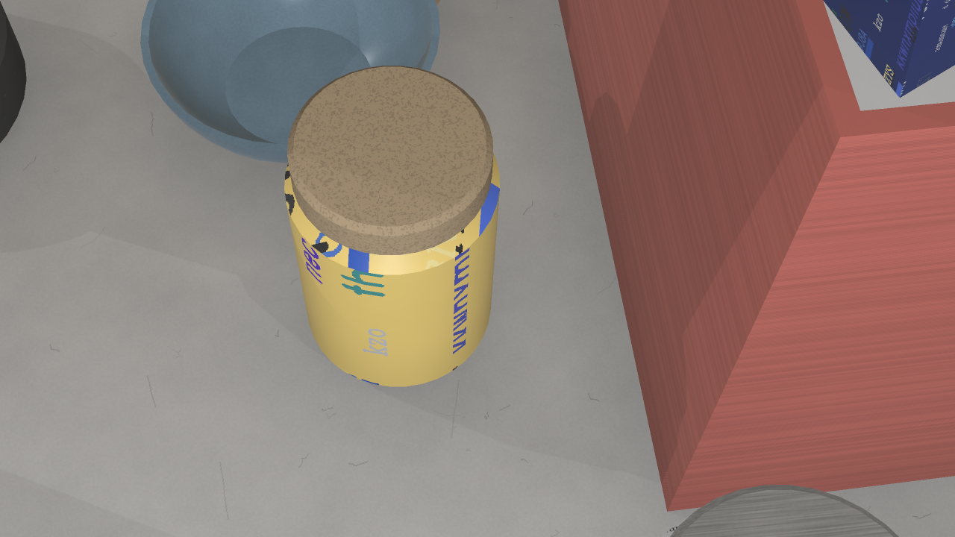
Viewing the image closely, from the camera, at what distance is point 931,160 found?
0.874 ft

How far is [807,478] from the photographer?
435mm

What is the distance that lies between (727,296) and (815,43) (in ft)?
0.313

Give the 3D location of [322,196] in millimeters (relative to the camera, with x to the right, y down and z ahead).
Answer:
(-44, -21, 378)

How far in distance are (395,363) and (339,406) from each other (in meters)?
0.032

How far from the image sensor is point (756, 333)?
12.94 inches

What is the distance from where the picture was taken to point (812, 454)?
1.361 ft

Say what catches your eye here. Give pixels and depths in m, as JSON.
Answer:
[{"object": "bowl", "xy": [272, 59], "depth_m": 0.530}]

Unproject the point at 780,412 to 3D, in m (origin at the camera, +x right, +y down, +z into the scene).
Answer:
(0.087, 0.041, 0.379)

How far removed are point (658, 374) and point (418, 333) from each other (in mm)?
81

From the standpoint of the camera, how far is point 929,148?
10.32 inches

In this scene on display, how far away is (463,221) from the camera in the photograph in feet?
1.265

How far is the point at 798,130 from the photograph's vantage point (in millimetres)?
277

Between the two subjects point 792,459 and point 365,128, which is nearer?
point 365,128

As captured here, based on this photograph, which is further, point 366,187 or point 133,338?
point 133,338

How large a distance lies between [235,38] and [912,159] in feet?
1.083

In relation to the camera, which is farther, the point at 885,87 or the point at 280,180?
the point at 280,180

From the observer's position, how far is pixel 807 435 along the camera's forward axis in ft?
1.308
